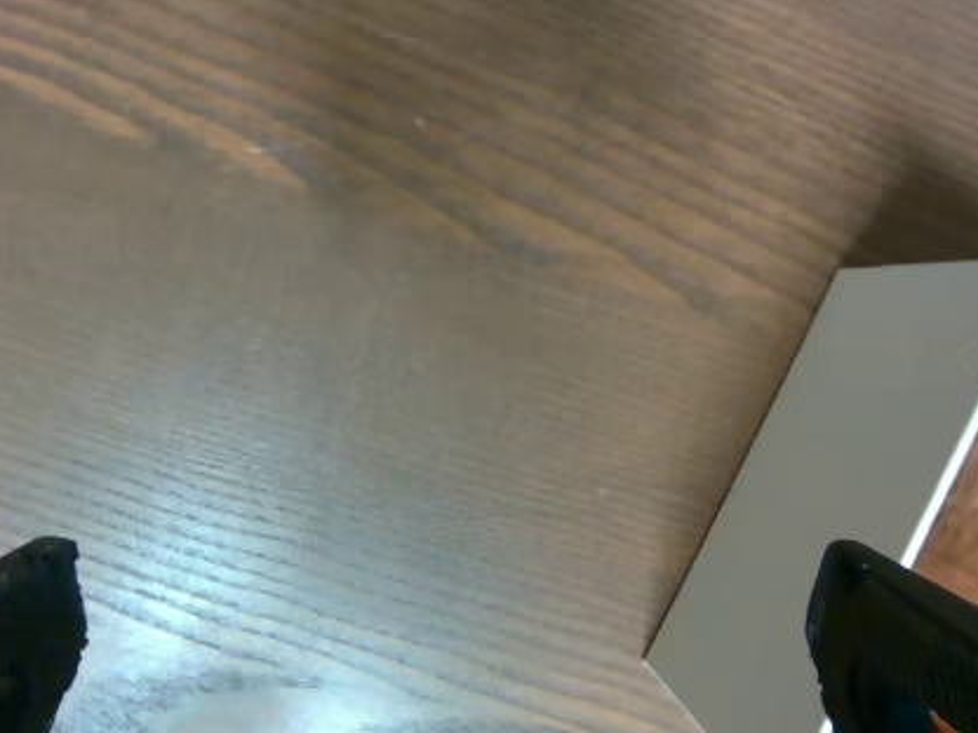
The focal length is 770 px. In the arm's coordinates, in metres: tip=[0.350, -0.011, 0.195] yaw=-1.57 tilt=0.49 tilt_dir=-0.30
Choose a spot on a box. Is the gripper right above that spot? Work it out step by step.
Box: at (925, 332)
Where the gripper would land: (351, 404)
Offset right in the picture ≈ 0.193 m
Offset up in the picture ≈ 0.031 m
Picture right, in the arm's axes = (cos(yaw), sin(yaw)) = (cos(-1.57), sin(-1.57)) = (0.001, -1.000)
Picture up, in the arm's axes = (-sin(yaw), cos(yaw)) = (1.000, 0.001)
Move = offset right * picture right + offset up * picture up = 0.193 * (0.001, -1.000) + 0.031 * (1.000, 0.001) = (0.031, -0.193) m
Target = tip + move = (0.350, -0.011) + (0.031, -0.193) = (0.381, -0.204) m
Distance to move = sqrt(0.031^2 + (-0.193)^2) = 0.195 m
Lined up (within 0.02 m)? 0.195 >= 0.02, so no
